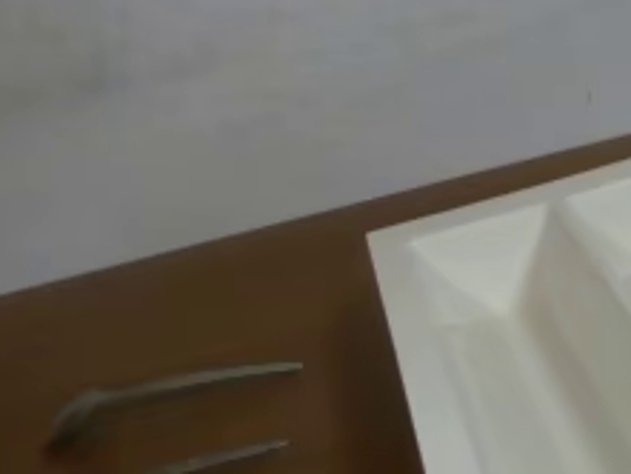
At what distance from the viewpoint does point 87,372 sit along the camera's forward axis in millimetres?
523

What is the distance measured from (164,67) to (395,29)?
14.3 centimetres

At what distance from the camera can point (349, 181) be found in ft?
2.031

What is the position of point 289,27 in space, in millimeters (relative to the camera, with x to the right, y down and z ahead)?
(-14, -126, 575)

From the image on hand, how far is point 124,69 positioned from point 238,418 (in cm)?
25.0

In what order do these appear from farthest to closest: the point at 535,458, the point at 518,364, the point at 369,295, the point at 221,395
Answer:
the point at 369,295
the point at 221,395
the point at 518,364
the point at 535,458

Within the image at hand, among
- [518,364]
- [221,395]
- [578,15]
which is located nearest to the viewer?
[518,364]

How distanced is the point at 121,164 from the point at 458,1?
23.5 cm

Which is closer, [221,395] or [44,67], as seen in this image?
[221,395]

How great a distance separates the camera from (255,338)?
1.643 ft

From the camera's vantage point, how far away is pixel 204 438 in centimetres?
43.1

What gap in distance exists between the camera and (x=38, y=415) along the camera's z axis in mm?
497

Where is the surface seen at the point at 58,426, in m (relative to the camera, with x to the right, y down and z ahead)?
(-0.127, 0.096, 0.475)

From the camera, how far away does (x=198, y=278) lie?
1.930 ft

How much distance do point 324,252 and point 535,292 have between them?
6.52 inches

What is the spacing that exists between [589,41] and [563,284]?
22.4 cm

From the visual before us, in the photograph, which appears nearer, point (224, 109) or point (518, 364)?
point (518, 364)

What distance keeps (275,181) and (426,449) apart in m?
0.353

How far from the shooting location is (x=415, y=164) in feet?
2.013

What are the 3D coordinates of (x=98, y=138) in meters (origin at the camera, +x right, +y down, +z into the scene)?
(-0.134, -0.061, 0.607)

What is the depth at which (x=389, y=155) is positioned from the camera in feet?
2.007

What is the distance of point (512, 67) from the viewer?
585 millimetres

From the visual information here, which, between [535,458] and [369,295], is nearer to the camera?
[535,458]
